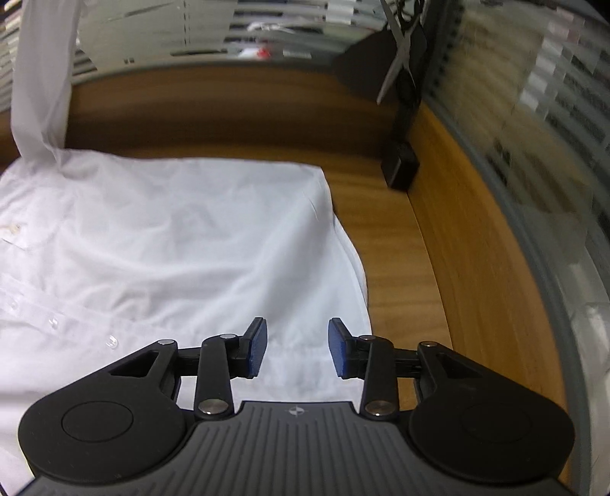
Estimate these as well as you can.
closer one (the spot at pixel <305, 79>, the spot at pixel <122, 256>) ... spot at pixel <122, 256>
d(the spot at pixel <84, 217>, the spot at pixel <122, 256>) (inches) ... 4
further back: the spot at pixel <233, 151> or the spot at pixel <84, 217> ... spot at pixel <233, 151>
